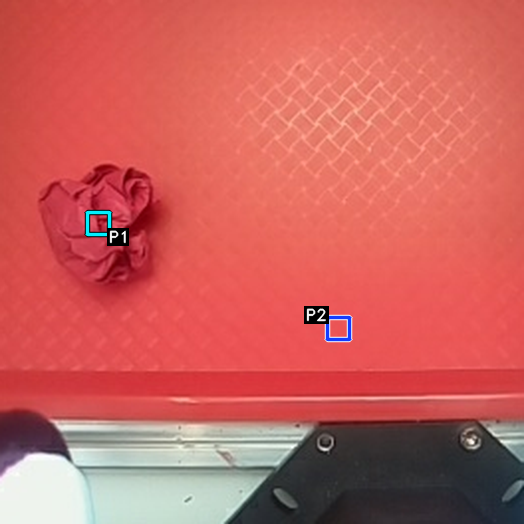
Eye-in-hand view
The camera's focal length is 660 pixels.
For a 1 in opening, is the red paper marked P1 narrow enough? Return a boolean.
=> False
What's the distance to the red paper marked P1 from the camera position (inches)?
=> 11.9
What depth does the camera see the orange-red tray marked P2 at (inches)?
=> 12.4
